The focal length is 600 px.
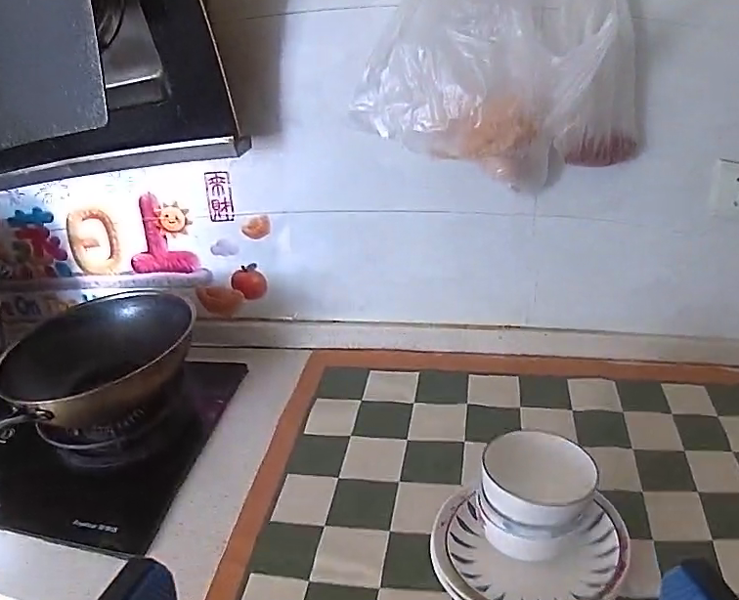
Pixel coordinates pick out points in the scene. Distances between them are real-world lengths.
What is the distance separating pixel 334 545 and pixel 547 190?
547mm

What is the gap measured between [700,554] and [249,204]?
772 millimetres

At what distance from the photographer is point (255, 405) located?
857mm

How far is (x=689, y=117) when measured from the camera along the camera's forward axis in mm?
718

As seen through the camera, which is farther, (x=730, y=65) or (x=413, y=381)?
(x=413, y=381)

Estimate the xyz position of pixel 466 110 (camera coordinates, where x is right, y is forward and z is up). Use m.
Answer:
(0.105, 0.648, 0.215)

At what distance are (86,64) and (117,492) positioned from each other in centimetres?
52.1

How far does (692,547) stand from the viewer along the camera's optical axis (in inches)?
21.86

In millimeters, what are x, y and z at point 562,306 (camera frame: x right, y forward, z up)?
(294, 888, -6)

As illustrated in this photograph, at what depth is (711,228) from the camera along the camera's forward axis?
0.782 metres

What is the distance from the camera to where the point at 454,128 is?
664mm

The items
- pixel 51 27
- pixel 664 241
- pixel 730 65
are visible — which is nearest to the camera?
pixel 51 27

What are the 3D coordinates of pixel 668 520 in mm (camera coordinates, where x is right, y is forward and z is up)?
(343, 596, -247)

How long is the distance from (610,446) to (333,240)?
1.619ft

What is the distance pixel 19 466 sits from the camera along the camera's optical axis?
0.743 meters

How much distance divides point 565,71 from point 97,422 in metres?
0.701

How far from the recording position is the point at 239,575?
0.581 m

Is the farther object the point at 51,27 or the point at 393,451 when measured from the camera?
the point at 393,451

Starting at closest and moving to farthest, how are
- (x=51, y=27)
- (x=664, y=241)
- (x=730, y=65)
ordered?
(x=51, y=27) < (x=730, y=65) < (x=664, y=241)

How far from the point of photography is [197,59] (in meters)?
0.686

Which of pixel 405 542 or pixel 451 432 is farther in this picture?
pixel 451 432

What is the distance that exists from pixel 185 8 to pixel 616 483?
767 millimetres

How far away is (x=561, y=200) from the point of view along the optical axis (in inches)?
32.01
